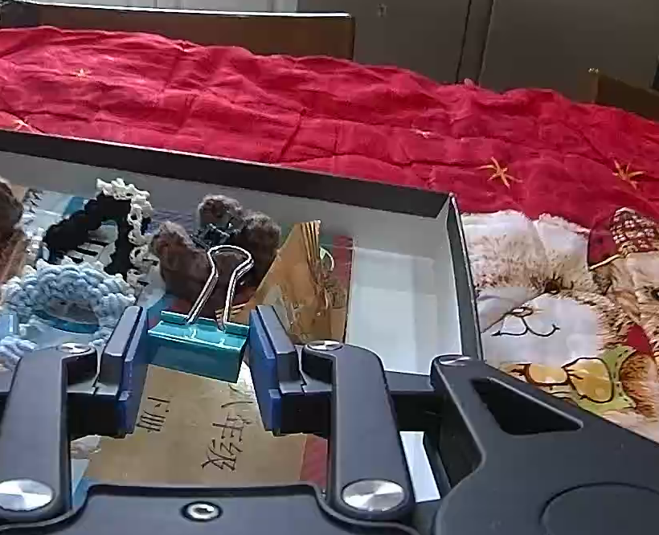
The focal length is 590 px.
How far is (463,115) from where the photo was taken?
18.56 inches

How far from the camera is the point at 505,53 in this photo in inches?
50.29

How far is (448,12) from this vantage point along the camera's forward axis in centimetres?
124.1

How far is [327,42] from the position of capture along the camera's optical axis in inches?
24.87

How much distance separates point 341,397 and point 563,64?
1.397 meters

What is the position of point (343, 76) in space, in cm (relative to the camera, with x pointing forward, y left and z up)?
(50.4, -1.5, 16.4)

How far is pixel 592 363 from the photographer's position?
271mm

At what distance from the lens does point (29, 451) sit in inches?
2.44

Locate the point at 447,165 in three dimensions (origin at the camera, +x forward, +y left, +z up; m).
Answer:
(0.409, -0.083, 0.069)

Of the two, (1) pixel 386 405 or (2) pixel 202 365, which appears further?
(2) pixel 202 365

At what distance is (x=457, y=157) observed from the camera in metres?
0.416

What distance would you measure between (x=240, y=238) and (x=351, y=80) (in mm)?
287

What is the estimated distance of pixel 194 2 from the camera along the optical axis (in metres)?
1.600

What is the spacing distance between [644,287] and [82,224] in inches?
12.38

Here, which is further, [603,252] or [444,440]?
[603,252]

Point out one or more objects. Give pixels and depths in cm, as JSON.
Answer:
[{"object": "teal binder clip", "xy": [197, 341], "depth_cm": 13.6}]

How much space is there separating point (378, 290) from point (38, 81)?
0.338m

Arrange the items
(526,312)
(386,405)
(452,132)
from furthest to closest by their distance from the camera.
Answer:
(452,132)
(526,312)
(386,405)
